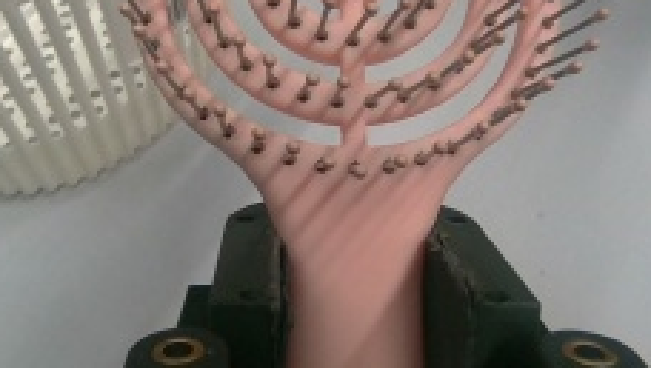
[INFO] depth order the spot at (389,295) vs the spot at (532,132) - farther: The spot at (532,132).
[INFO] range the spot at (409,261) to the spot at (255,272): 23mm.
[INFO] the spot at (409,261) camera range: 89mm.
